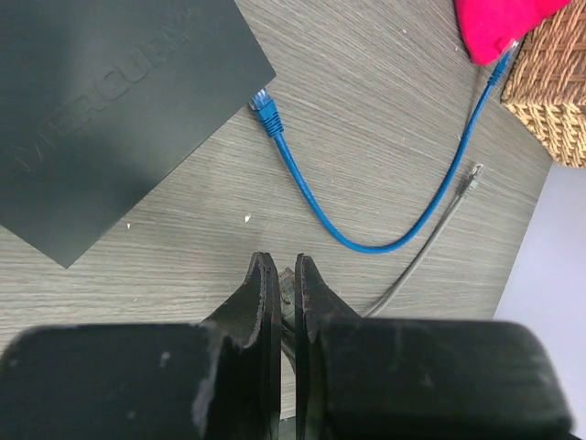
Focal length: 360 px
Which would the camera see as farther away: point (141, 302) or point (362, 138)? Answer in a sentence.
Comparing point (141, 302) with point (362, 138), the object at greater depth is point (362, 138).
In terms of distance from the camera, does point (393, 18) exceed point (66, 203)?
yes
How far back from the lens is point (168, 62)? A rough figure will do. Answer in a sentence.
As far as I can tell, point (168, 62) is 7 in from the camera.
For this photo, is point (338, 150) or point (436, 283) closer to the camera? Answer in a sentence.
Between point (338, 150) and point (436, 283), the one that comes first in depth is point (338, 150).
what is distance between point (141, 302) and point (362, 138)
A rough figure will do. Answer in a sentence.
The vector from point (141, 302) to point (362, 138) has a length of 8 in.
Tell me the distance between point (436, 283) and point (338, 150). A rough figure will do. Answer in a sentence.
Measured in 3D, the distance from point (436, 283) to point (338, 150) is 10 in.
